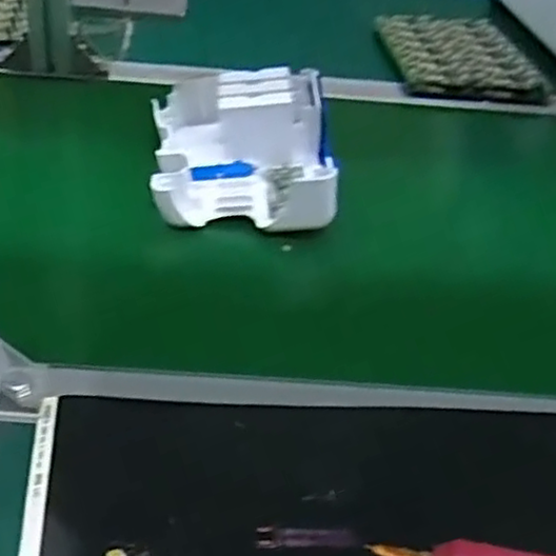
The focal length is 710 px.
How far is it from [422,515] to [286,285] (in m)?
0.239

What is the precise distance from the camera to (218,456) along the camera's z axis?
382mm

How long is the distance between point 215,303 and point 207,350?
0.135 ft

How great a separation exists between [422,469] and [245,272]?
0.775ft

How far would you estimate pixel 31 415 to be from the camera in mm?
379

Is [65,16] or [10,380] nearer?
[10,380]

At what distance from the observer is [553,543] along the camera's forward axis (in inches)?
23.23

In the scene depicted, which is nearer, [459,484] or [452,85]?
[459,484]

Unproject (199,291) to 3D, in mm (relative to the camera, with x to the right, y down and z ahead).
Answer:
(-65, 11, 580)

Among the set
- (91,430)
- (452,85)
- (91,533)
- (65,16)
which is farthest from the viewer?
(452,85)

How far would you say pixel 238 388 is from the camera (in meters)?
0.424

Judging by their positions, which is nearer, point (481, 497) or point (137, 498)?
point (137, 498)

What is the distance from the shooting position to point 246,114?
60.5 centimetres

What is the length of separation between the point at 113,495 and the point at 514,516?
0.385m

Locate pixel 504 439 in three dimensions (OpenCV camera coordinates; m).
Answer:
(0.183, 0.134, 0.604)

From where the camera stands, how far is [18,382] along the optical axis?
0.391m

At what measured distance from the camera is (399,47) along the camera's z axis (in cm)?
83.7

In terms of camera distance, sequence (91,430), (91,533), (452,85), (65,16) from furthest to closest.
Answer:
(452,85) → (65,16) → (91,430) → (91,533)

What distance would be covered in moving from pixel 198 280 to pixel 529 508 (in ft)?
1.070

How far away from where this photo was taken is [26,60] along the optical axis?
700 millimetres

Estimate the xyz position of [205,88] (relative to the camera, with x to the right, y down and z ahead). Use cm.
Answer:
(-6.5, -16.3, 63.6)

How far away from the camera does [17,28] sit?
0.753 meters

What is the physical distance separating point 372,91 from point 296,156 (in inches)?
8.50
